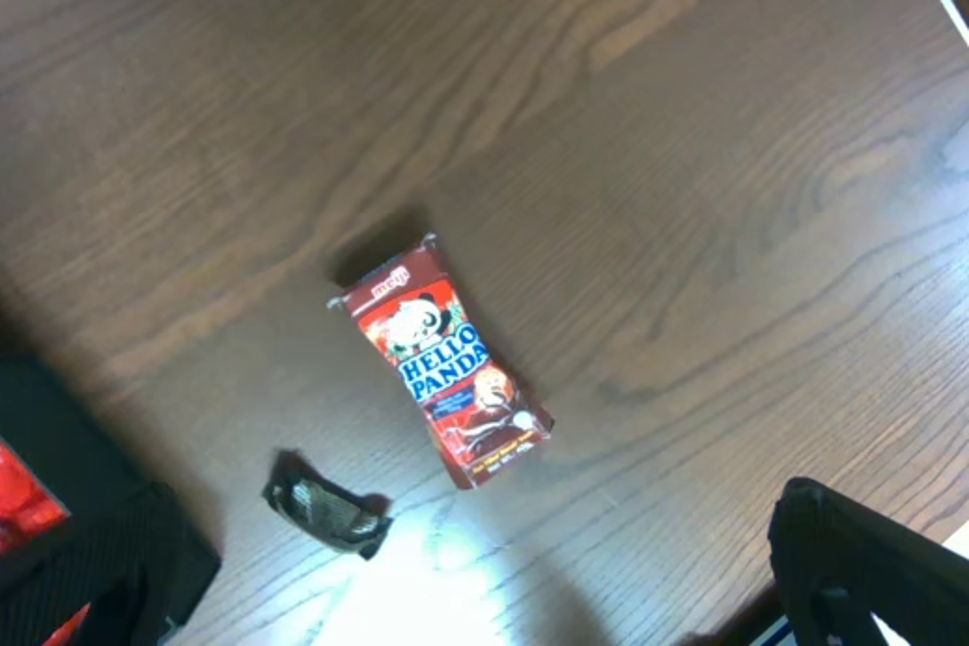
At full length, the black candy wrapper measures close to 3.2 inches.
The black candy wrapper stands 1.0 inches high.
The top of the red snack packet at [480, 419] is 2.1 inches above the work surface.
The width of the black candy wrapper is 1.4 inches.
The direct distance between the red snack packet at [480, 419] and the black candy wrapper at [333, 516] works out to 4.5 inches.
